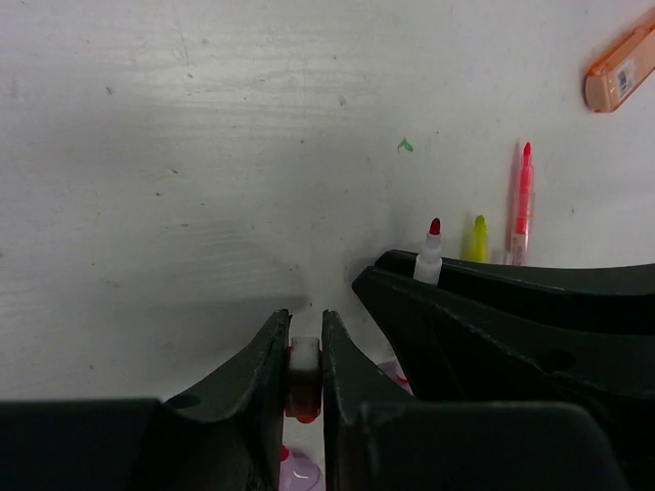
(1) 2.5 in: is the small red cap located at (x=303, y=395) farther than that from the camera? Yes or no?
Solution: yes
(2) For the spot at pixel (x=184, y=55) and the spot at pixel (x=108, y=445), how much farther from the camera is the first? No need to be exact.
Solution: 3 in
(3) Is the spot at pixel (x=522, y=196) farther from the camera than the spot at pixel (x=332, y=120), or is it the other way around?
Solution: the spot at pixel (x=522, y=196)
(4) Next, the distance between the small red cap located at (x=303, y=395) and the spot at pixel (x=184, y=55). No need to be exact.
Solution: 4 in
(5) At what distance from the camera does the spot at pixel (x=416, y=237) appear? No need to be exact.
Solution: 7 in
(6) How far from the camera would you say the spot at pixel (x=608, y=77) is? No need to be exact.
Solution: 8 in
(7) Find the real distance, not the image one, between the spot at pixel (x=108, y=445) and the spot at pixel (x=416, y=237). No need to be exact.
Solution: 6 in
